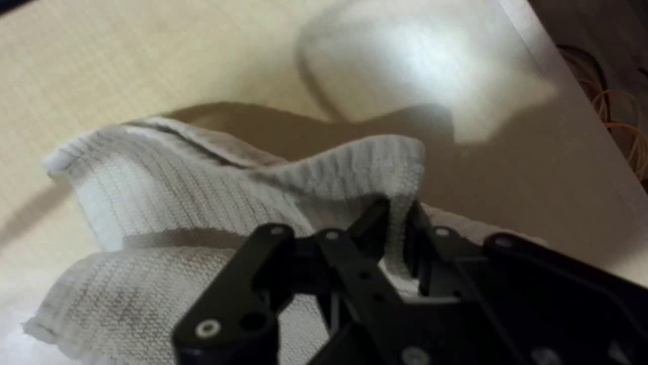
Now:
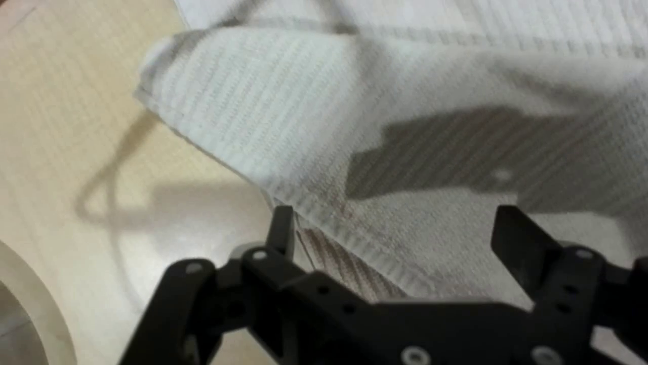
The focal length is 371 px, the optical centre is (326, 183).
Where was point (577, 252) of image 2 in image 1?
on the gripper
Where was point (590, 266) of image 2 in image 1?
on the gripper
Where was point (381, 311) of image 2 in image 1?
on the gripper
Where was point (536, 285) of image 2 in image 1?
on the gripper
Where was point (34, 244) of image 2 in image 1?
out of view
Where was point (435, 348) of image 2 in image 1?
on the gripper
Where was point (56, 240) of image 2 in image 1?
out of view
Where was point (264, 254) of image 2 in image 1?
on the gripper
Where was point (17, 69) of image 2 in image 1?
out of view
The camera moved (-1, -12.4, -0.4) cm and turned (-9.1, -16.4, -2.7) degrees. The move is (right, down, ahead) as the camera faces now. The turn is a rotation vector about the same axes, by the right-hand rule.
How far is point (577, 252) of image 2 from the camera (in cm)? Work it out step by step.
Same point in image 1: it moves with the camera, so can't triangulate
Estimated depth ≈ 11.8 cm
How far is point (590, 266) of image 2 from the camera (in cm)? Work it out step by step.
Same point in image 1: it moves with the camera, so can't triangulate
Estimated depth ≈ 11.0 cm
